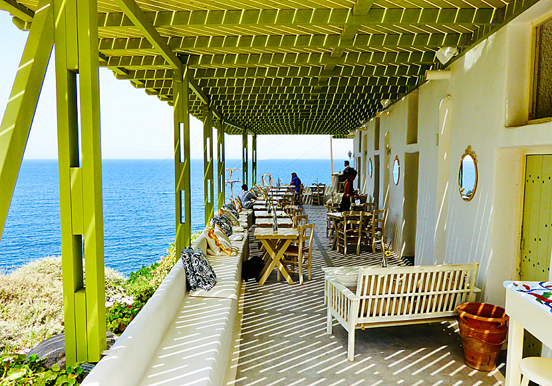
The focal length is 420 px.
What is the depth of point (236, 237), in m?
7.668
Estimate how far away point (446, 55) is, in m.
5.051
